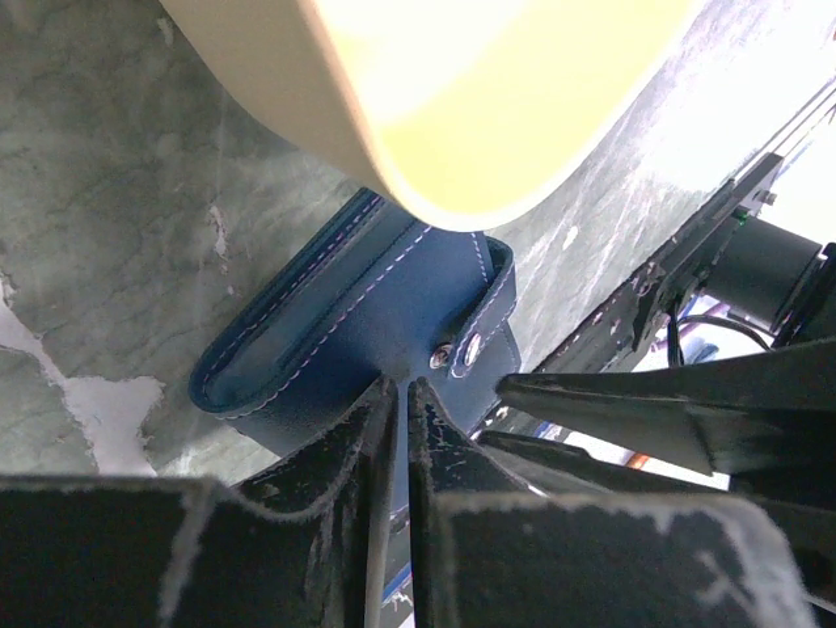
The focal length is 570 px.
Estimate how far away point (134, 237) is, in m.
0.10
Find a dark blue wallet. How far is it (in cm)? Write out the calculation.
Location: (391, 300)
Opposite edges: (278, 452), (485, 237)
Size in the image = sqrt((485 - 278)**2 + (452 - 237)**2) = 298 px
Actual size ~ 7.1 cm
Depth = focal length * actual size / size in the image = 570 * 7.1 / 298 = 13.6 cm
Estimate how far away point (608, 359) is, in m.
0.36
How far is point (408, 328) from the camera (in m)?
0.14
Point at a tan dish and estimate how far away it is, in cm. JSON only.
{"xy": [450, 97], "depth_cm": 11.3}
